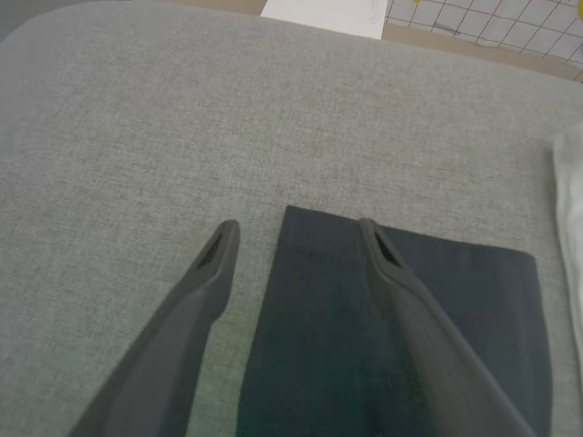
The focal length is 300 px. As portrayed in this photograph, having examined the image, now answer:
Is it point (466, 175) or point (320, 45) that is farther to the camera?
point (320, 45)

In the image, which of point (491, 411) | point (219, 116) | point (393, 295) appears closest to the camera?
point (491, 411)

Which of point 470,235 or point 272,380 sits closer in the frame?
point 272,380

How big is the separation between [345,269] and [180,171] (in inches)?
3.49

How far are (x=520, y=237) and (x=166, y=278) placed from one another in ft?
0.50

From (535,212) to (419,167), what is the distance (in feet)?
0.18

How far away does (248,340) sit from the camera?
11.3 cm

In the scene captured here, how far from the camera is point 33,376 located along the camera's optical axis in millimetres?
108

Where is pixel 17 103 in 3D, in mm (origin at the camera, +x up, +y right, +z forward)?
(67, -159, 162)

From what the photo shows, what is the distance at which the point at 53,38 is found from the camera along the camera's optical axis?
0.18 m

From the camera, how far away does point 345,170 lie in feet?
0.47

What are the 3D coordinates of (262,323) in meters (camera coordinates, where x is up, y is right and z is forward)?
(-0.040, -0.011, 0.115)

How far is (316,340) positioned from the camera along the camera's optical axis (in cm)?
11.5

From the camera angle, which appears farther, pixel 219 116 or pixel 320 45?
pixel 320 45

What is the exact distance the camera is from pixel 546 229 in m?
0.13

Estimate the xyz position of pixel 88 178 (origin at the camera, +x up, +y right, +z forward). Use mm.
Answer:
(19, -98, 140)

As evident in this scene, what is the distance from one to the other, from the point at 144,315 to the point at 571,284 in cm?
17.4

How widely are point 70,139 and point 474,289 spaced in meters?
0.20

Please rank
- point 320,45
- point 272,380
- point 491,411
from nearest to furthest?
point 491,411 < point 272,380 < point 320,45

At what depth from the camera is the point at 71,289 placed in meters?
0.12

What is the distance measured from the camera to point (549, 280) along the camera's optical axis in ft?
0.41

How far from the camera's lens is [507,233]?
0.432 feet

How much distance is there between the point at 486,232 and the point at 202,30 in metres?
0.20
